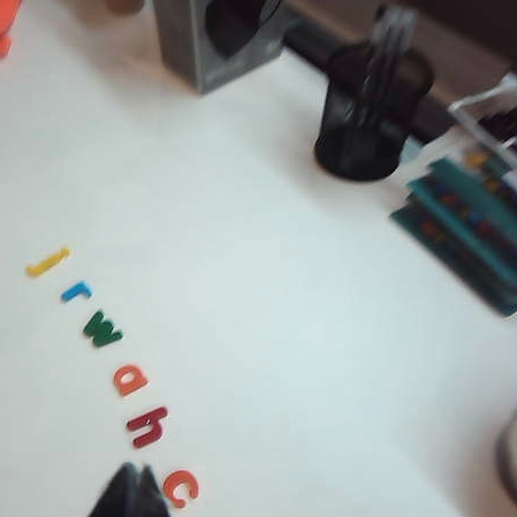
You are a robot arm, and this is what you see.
By how much, and which way, is the orange-red letter @ column 126, row 386 off to the side of the gripper?
Left by 4.2 cm

Moving forward 34 cm along where it's aimed, does the hand stay short of the orange-red letter @ column 126, row 386?
No

